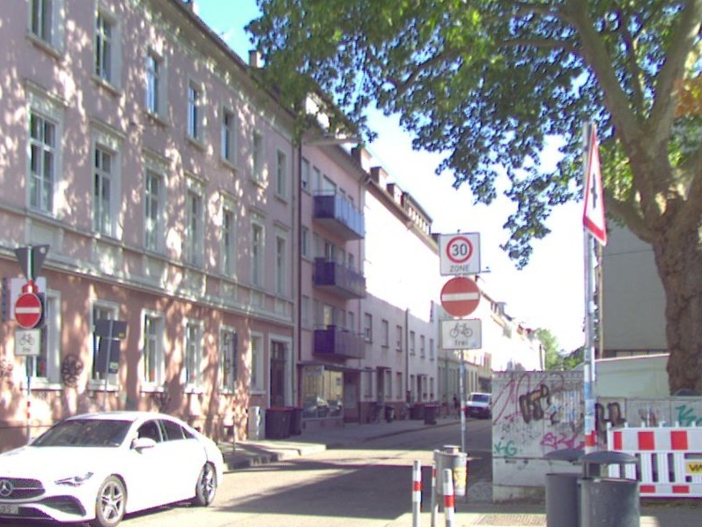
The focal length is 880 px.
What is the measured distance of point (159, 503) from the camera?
11494mm

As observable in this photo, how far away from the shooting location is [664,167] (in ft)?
68.6

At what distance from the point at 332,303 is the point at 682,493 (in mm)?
28317

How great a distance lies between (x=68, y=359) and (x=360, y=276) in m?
26.2

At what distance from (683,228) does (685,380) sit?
10.6 ft

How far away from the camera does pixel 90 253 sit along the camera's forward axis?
2024 cm

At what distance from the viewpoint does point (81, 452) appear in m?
10.7

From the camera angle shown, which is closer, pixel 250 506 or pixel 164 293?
pixel 250 506

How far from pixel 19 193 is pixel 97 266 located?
123 inches

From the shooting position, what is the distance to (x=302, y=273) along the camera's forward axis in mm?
35697

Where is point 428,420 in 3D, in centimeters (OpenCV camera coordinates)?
(422, 845, 4854)

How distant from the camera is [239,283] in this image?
95.1 feet

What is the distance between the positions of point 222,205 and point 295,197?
7703 millimetres

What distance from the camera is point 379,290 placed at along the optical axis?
4843cm

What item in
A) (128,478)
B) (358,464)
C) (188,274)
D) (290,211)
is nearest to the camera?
(128,478)

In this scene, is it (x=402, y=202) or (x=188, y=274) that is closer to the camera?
(x=188, y=274)

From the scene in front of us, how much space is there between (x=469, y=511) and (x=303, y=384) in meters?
23.4

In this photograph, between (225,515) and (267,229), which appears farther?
(267,229)

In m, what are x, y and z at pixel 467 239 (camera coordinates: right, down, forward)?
(1.63, -0.32, 12.91)

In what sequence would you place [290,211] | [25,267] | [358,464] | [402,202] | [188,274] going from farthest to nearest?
[402,202]
[290,211]
[188,274]
[358,464]
[25,267]

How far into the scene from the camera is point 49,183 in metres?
19.2

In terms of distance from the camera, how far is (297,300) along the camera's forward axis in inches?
1367

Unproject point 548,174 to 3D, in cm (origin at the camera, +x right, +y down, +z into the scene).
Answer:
(623, -269, 2926)
